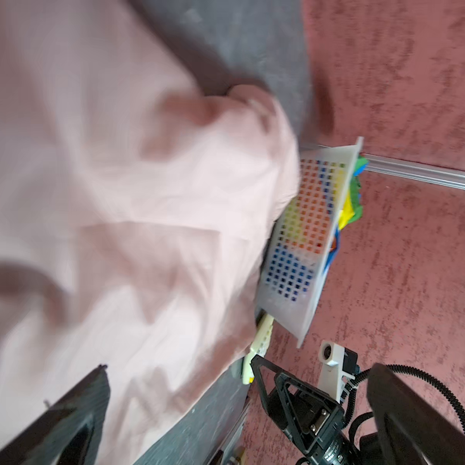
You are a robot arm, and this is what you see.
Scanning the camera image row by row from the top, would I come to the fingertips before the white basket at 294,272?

no

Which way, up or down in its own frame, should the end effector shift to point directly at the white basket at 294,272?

down

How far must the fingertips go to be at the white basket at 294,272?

roughly 14.8 inches

